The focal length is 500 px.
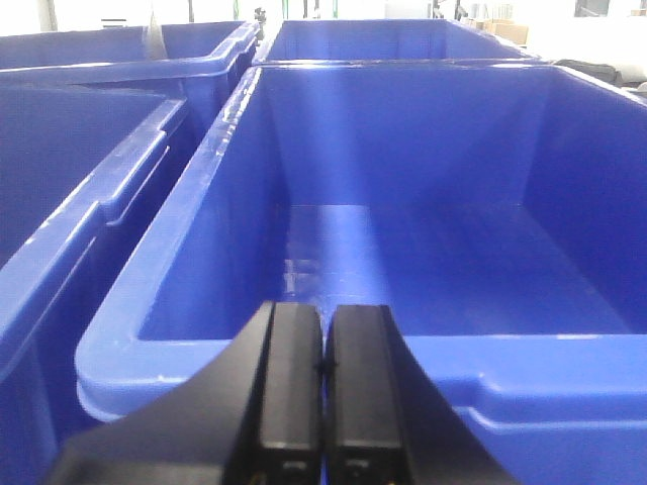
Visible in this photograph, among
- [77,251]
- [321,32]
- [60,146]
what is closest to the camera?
[77,251]

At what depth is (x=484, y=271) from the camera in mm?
488

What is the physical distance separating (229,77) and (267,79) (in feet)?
0.24

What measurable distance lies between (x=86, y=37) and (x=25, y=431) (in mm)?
707

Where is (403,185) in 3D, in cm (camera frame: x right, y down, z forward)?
(11.1, -4.3, 60.6)

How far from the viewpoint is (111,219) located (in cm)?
25.4

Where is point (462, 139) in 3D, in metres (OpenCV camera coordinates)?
(0.174, -0.094, 0.581)

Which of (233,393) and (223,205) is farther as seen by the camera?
(223,205)

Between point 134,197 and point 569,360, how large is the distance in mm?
230

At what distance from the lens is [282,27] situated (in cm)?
92.7

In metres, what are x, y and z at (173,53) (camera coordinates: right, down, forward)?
(-0.216, -0.259, 0.774)

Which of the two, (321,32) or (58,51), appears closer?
(58,51)

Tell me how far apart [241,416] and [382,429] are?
0.072ft

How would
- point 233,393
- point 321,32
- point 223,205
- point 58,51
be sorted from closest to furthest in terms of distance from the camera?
point 233,393
point 223,205
point 58,51
point 321,32

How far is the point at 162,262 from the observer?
0.19 metres

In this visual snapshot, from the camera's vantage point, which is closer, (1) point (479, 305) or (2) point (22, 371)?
(2) point (22, 371)

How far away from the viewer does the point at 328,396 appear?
9.0 centimetres

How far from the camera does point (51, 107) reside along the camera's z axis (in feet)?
1.47

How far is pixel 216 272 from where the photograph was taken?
0.890 feet

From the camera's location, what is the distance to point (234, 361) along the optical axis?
0.299 feet

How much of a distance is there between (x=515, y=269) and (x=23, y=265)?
1.403 feet

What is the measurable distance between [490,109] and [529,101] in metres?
0.04

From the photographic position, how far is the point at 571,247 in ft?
1.64
